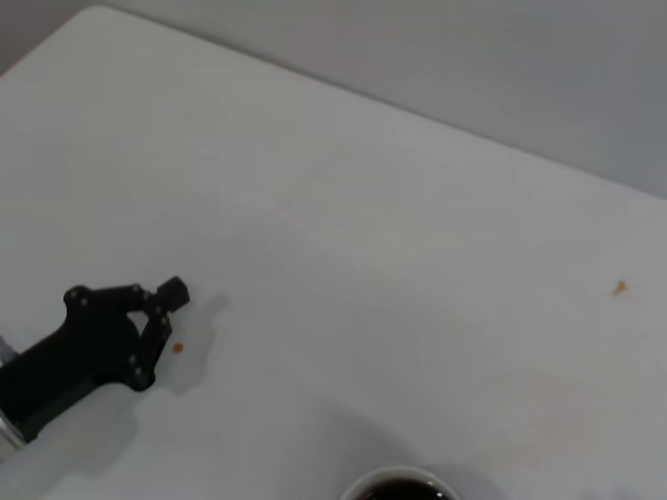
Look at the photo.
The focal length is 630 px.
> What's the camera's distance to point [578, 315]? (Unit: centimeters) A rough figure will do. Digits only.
47
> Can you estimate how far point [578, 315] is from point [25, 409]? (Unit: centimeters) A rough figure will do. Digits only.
39
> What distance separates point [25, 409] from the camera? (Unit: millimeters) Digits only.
405
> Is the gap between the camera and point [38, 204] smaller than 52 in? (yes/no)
Yes
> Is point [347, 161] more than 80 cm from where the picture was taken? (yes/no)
No
